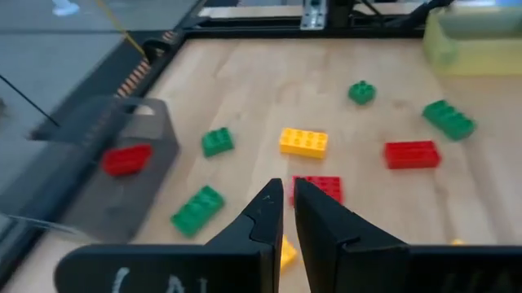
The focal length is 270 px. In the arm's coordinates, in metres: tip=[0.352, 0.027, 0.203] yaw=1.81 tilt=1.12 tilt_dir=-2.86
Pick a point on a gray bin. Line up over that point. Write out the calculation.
Gray bin: pixel (122, 139)
Where the gripper would land: below the picture
Offset right in the picture ≈ -0.266 m
Offset up in the picture ≈ 0.256 m
Picture right, in the arm's axes = (cos(yaw), sin(yaw)) = (cos(1.81), sin(1.81)) = (-0.237, 0.972)
Picture up, in the arm's axes = (-sin(yaw), cos(yaw)) = (-0.972, -0.237)
Move = offset right * picture right + offset up * picture up = -0.266 * (-0.237, 0.972) + 0.256 * (-0.972, -0.237) = (-0.186, -0.319) m
Target = tip + move = (0.352, 0.027) + (-0.186, -0.319) = (0.166, -0.292) m
Distance to move = sqrt((-0.186)^2 + (-0.319)^2) = 0.369 m
Already lined up (within 0.02 m)? 0.369 >= 0.02, so no
